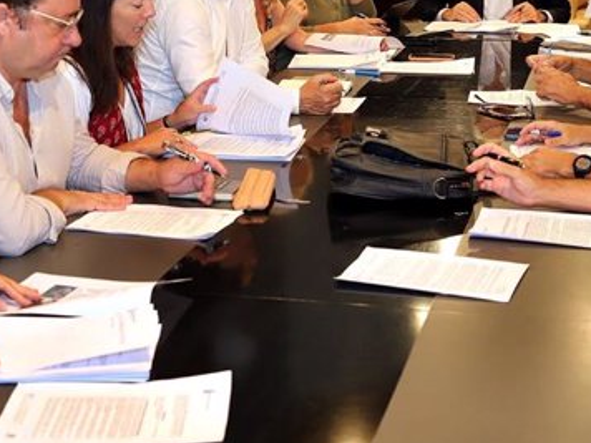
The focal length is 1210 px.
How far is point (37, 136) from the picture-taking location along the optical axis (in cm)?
269

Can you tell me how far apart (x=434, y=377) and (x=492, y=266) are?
514mm

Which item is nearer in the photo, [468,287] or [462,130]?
[468,287]

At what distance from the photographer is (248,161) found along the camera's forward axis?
118 inches

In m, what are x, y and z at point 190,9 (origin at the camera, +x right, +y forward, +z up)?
(-0.33, 3.69, 0.66)

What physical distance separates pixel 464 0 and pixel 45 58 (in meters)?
3.81

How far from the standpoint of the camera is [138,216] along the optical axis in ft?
8.28

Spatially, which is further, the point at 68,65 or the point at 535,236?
the point at 68,65

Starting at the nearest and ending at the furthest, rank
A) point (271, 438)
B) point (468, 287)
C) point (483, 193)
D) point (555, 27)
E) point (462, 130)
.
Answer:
point (271, 438) → point (468, 287) → point (483, 193) → point (462, 130) → point (555, 27)

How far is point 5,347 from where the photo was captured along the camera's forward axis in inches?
71.7

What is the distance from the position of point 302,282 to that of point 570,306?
1.51 ft

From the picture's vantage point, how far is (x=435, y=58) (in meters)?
4.51

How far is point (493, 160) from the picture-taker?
107 inches

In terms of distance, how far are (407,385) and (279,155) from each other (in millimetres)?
1354

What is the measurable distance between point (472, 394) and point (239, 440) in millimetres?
351

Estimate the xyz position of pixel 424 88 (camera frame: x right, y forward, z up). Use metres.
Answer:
(0.43, 3.97, 0.44)

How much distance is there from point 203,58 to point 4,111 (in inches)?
49.3

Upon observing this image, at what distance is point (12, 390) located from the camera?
67.0 inches

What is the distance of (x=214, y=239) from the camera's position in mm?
2372

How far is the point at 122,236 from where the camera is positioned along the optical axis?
2402 mm

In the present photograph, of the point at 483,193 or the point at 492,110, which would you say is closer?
the point at 483,193

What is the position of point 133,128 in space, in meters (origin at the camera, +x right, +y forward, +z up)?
(-0.46, 3.40, 0.26)

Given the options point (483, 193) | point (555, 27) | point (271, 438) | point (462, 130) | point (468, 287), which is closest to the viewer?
point (271, 438)
